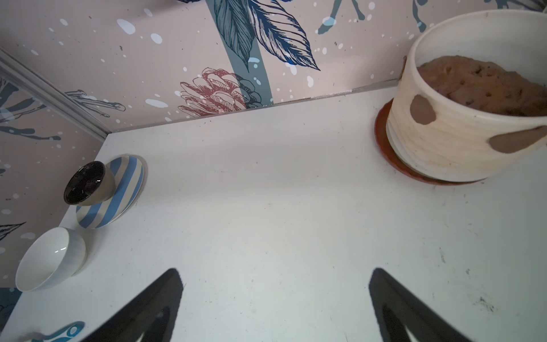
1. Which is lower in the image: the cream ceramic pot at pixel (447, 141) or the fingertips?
the fingertips
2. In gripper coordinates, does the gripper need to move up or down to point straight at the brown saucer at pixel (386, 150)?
down
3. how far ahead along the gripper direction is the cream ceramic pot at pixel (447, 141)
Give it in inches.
7.4
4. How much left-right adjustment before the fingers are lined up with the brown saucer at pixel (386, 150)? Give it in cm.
22.1 to the right
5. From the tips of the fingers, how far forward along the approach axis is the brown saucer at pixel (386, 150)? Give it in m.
0.298
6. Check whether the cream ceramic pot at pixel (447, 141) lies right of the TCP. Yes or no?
yes
